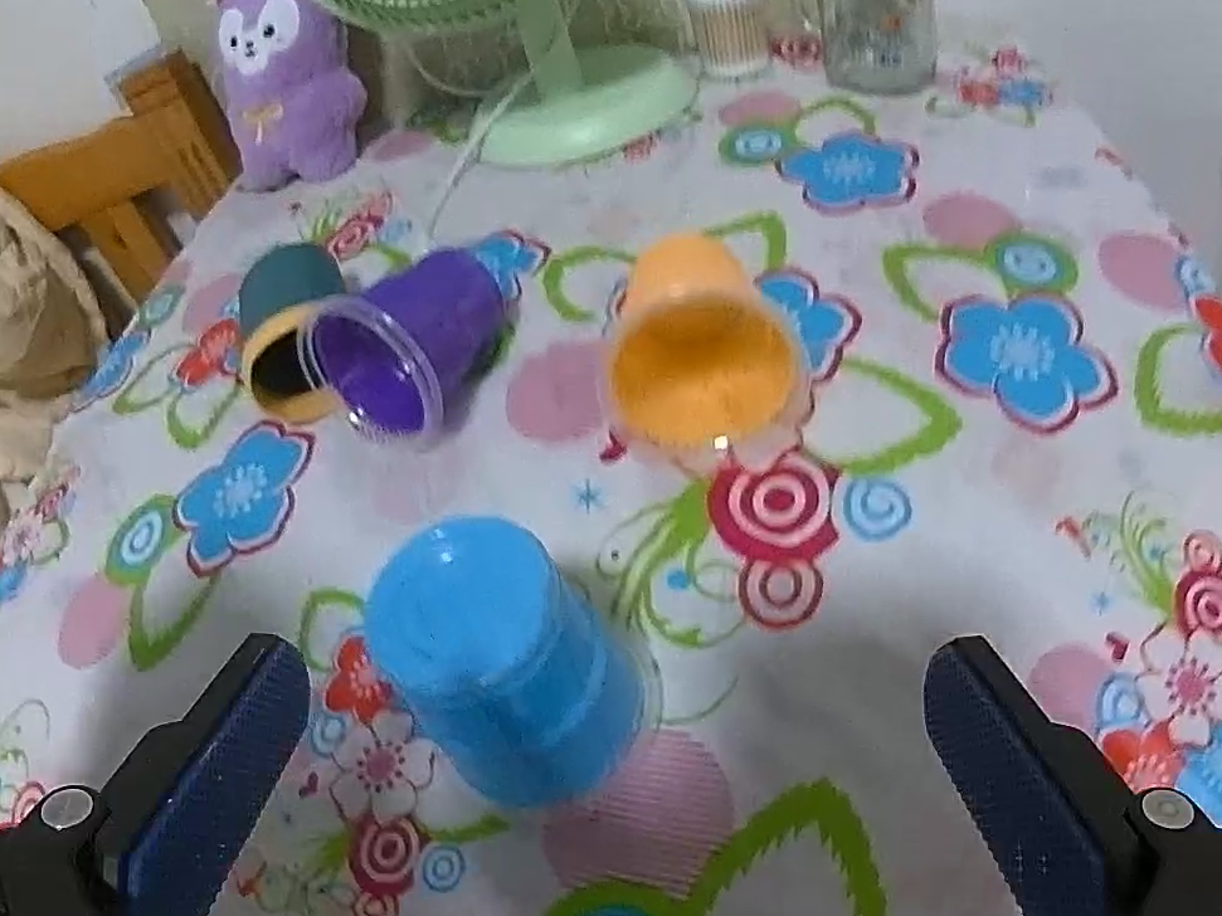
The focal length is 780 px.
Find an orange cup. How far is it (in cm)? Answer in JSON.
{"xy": [700, 356], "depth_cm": 33.8}
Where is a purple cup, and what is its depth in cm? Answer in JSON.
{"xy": [400, 345], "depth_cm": 30.4}
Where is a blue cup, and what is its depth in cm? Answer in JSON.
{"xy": [505, 668], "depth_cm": 17.6}
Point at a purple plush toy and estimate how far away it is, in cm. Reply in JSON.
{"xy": [295, 96], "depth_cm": 54.8}
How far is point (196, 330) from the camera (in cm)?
48.5
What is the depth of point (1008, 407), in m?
0.284
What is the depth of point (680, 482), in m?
0.299
